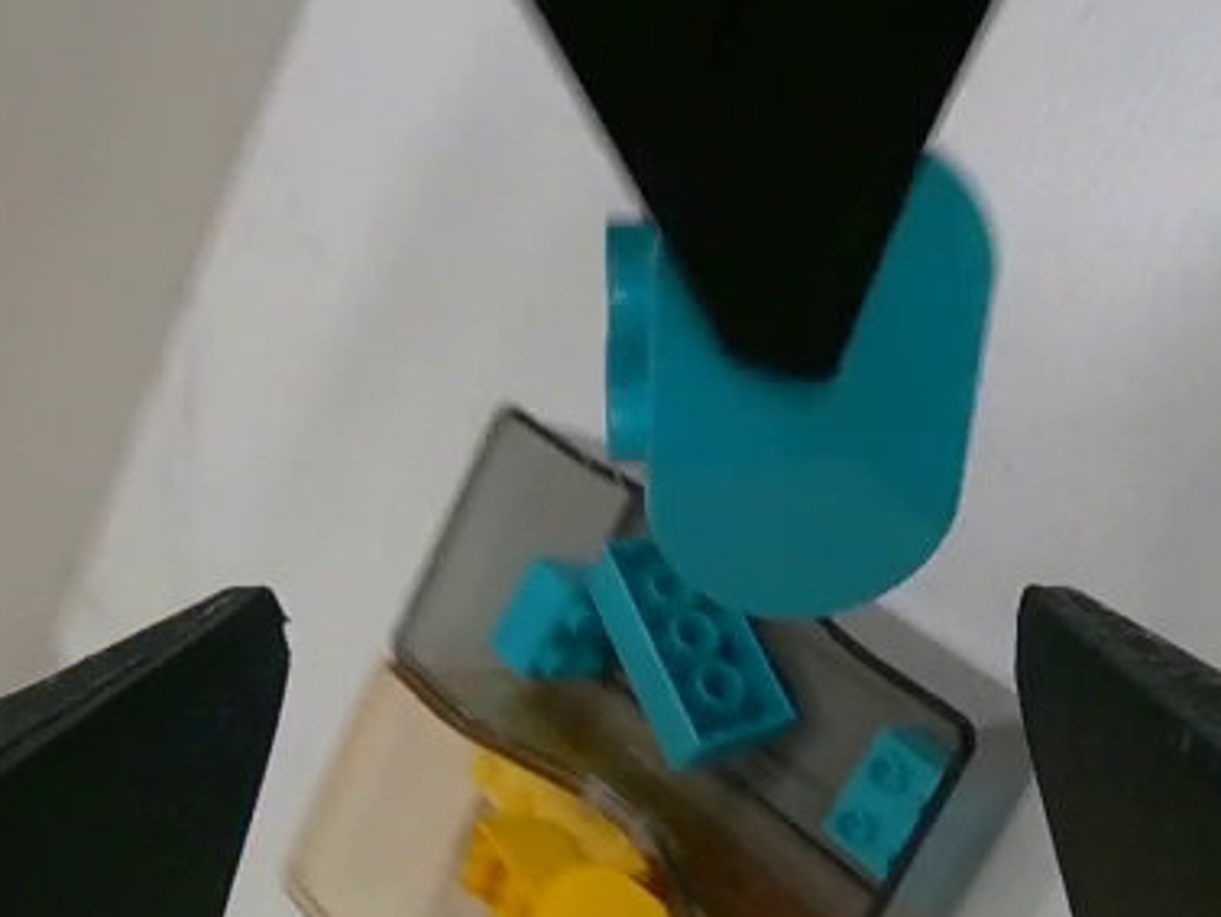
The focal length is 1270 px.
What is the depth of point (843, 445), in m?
0.15
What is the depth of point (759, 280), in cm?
13.1
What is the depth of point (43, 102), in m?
0.47
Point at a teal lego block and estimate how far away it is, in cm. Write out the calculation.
Location: (545, 636)
Edge pixels: (527, 573), (562, 677)
Span in pixels = sqrt((562 - 527)**2 + (677 - 573)**2) = 110 px
Actual span ~ 3.2 cm
Distance from the camera = focal length * actual span / span in pixels = 1270 * 3.2 / 110 = 36.9 cm
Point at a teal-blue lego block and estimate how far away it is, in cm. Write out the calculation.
Location: (714, 701)
Edge pixels: (639, 539), (737, 751)
Span in pixels = sqrt((737 - 639)**2 + (751 - 539)**2) = 234 px
Actual span ~ 6.6 cm
Distance from the camera = focal length * actual span / span in pixels = 1270 * 6.6 / 234 = 35.8 cm
